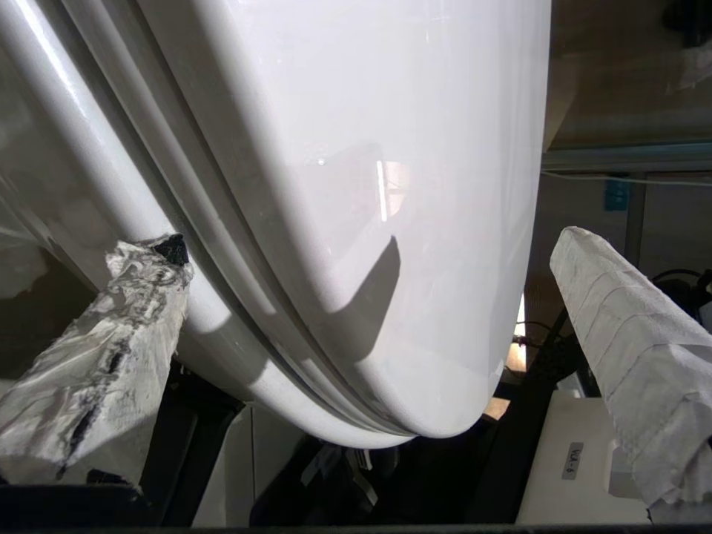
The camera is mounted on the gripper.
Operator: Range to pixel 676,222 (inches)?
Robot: 44.4 inches.
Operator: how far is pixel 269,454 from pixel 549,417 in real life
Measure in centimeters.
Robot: About 25.6 centimeters.
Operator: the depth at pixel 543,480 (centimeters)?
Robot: Depth: 37.1 centimeters.
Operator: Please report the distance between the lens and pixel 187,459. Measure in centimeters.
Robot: Approximately 39.8 centimeters.
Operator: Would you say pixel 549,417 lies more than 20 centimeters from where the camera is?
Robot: Yes
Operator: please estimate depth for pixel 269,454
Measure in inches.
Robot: 18.2 inches, roughly.
